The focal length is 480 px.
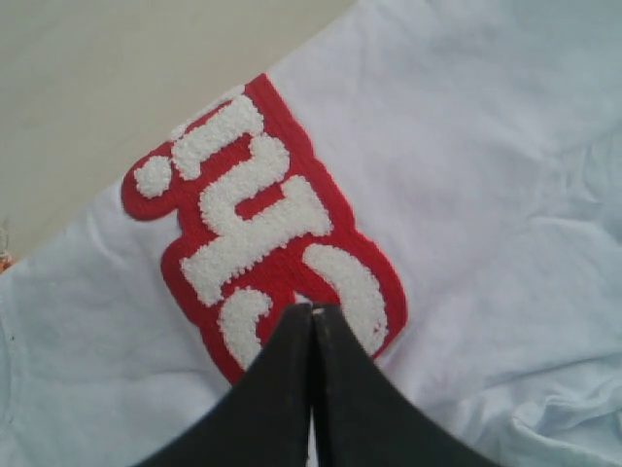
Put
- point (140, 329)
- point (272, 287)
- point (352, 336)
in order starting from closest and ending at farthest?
1. point (352, 336)
2. point (272, 287)
3. point (140, 329)

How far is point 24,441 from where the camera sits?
239mm

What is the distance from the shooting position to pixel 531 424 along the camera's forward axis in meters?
0.188

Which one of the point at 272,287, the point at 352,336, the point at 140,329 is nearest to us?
the point at 352,336

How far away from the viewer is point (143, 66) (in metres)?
0.277

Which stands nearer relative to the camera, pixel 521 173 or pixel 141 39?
pixel 521 173

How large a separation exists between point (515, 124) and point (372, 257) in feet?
0.274

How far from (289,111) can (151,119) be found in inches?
3.82

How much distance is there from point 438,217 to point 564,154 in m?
0.057

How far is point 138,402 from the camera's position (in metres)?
0.236

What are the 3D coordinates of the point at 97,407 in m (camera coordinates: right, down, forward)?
(-0.104, 0.096, 0.238)

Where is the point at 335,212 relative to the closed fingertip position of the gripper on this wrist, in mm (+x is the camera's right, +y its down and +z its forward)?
(10, -32, 84)

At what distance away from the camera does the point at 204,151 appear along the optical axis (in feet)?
0.693

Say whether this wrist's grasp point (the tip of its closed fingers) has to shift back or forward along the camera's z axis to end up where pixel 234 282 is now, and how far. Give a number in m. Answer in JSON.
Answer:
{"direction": "forward", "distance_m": 0.082}

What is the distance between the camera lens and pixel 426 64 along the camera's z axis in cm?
22.3

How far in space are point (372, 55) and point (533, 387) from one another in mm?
158

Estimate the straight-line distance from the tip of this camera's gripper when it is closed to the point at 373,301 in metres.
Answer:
0.080

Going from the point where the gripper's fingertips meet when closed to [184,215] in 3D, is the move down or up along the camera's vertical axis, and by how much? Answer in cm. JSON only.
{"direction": "up", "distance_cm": 3.0}

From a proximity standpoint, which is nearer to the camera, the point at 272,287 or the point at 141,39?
the point at 272,287

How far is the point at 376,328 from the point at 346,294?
18 millimetres

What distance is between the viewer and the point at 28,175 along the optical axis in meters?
0.271

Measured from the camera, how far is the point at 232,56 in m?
0.271

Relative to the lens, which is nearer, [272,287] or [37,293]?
[272,287]

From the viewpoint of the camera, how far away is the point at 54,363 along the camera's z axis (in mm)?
246

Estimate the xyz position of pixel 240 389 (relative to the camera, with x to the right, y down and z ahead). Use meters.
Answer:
(-0.011, 0.029, 0.079)

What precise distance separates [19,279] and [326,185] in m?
0.176

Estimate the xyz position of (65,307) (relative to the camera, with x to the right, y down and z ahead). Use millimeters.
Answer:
(-127, 50, 251)
